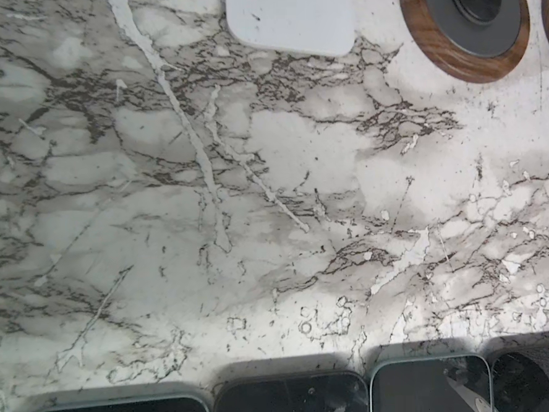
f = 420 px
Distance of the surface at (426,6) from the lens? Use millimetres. 239 millimetres.
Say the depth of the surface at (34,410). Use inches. About 7.3 inches from the camera.
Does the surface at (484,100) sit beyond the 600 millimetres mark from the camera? no
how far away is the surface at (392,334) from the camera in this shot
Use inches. Roughly 8.3 inches from the viewpoint.
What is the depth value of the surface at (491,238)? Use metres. The camera is 0.229 metres from the surface at (491,238).
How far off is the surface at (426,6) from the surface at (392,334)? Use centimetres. Around 17.9 centimetres.
